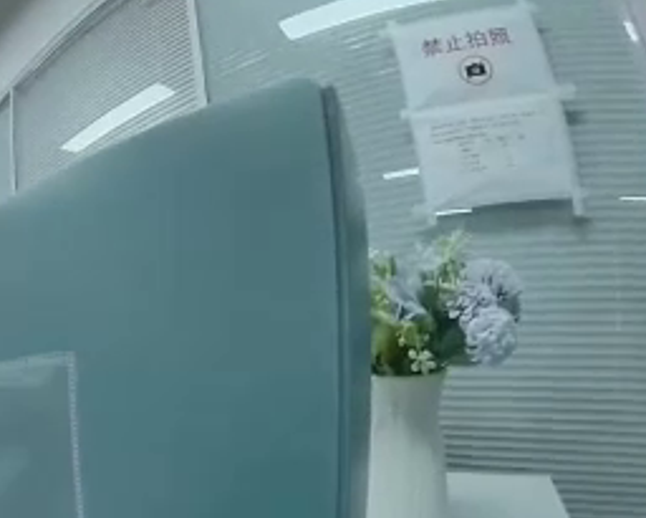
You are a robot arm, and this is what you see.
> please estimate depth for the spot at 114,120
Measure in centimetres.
About 122.7 cm from the camera.
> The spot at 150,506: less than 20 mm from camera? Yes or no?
No.
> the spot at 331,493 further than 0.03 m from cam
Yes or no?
Yes.
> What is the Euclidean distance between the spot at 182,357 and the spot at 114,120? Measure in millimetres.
Somewhere around 1428 mm.
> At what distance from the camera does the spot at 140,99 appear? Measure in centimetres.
Depth: 118.8 cm.
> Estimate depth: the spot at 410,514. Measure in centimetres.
Estimated at 30.0 cm.
